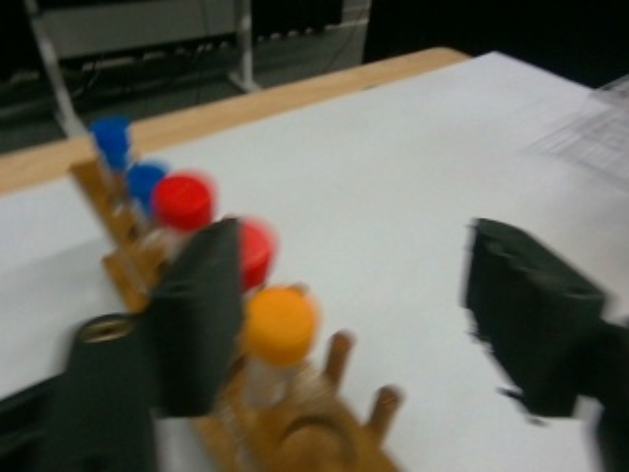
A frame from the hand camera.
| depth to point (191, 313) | 7 centimetres. |
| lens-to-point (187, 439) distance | 20 centimetres. |
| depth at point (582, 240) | 35 centimetres. |
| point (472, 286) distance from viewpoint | 9 centimetres. |
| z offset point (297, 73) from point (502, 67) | 147 centimetres. |
